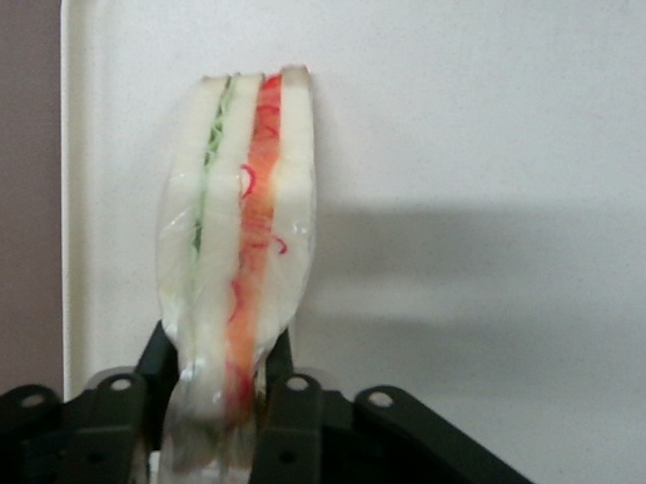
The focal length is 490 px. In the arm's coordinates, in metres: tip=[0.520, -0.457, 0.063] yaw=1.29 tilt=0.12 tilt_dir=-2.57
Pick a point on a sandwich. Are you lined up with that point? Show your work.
Sandwich: at (238, 233)
Where the gripper would land: (224, 345)
Gap right in the image ≈ 0.006 m
Gap up in the image ≈ 0.039 m
Image right, in the arm's axes = (cos(yaw), sin(yaw)) = (cos(1.29), sin(1.29)) = (0.277, 0.961)
Image up, in the arm's axes = (-sin(yaw), cos(yaw)) = (-0.961, 0.277)
Move = gap right × image right + gap up × image up = 0.006 × (0.277, 0.961) + 0.039 × (-0.961, 0.277) = (-0.036, 0.017) m
New position = tip + move = (0.520, -0.457) + (-0.036, 0.017) = (0.484, -0.440) m
Length of the move = √((-0.036)² + 0.017²) = 0.040 m
Lined up (within 0.02 m)? 0.040 ≥ 0.02, so no
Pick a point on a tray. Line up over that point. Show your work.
Tray: at (456, 70)
Where the gripper would land: (224, 345)
Gap right in the image ≈ 0.091 m
Gap up in the image ≈ 0.098 m
Image right, in the arm's axes = (cos(yaw), sin(yaw)) = (cos(1.29), sin(1.29)) = (0.277, 0.961)
Image up, in the arm's axes = (-sin(yaw), cos(yaw)) = (-0.961, 0.277)
Move = gap right × image right + gap up × image up = 0.091 × (0.277, 0.961) + 0.098 × (-0.961, 0.277) = (-0.069, 0.115) m
New position = tip + move = (0.520, -0.457) + (-0.069, 0.115) = (0.451, -0.342) m
Length of the move = √((-0.069)² + 0.115²) = 0.134 m
Lined up before the move (within 0.02 m)? 0.134 ≥ 0.02, so no
